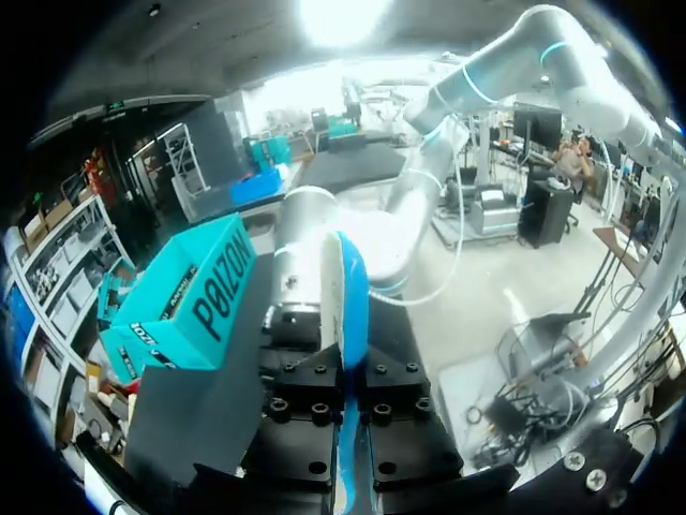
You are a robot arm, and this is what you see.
- please estimate depth for the spot at <185, 178>
I need it in metres.
= 3.02
- i need the depth for the insole seen at <353, 307>
I need it in metres.
= 0.10
- Going by depth from the camera, is the shoebox seen at <189, 299> the nearer one relative to the spot at <268, 136>?
= yes
